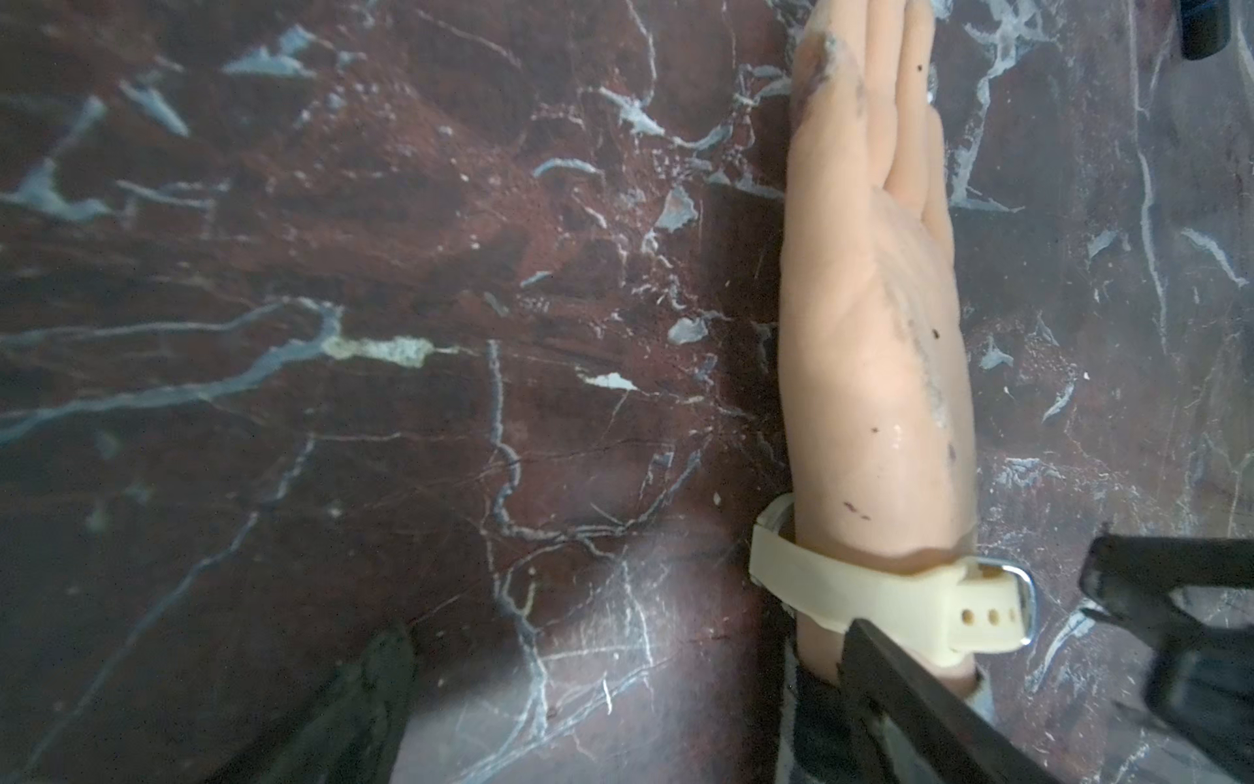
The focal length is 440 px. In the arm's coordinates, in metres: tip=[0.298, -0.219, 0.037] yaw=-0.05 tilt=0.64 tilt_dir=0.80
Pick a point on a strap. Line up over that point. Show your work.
Strap: at (951, 611)
Spot straight below the gripper: (586, 596)
Gap right in the picture: about 0.062 m
Gap up in the picture: about 0.006 m (as if seen from straight overhead; perspective puts the point's pixel below the landing spot)
Picture right, in the arm's axes = (cos(yaw), sin(yaw)) = (cos(-0.05), sin(-0.05)) = (0.999, -0.050)
Picture up, in the arm's axes = (-sin(yaw), cos(yaw)) = (0.050, 0.999)
Move = gap right * picture right + gap up * picture up = 0.062 * (0.999, -0.050) + 0.006 * (0.050, 0.999) = (0.062, 0.003) m
Target = tip + move = (0.298, -0.219) + (0.062, 0.003) = (0.360, -0.216) m
Distance to move = sqrt(0.062^2 + 0.003^2) = 0.062 m
Lined up already (within 0.02 m)? 0.062 >= 0.02, so no
